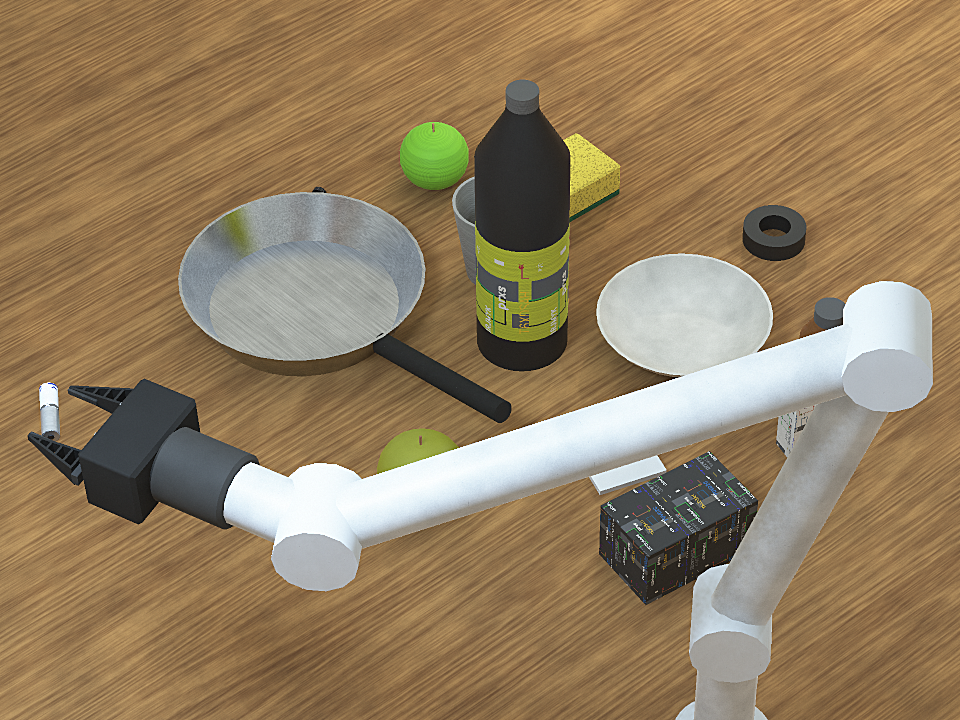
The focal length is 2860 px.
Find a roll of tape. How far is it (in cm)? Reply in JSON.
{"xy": [771, 243], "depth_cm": 284.1}
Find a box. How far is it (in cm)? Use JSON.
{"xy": [675, 527], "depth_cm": 251.0}
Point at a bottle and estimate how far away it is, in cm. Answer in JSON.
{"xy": [522, 236], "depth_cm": 262.1}
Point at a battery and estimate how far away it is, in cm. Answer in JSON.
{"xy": [49, 411], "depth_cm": 219.0}
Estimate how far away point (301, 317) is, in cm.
279.4
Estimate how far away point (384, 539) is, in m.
2.098
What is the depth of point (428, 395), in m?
2.722
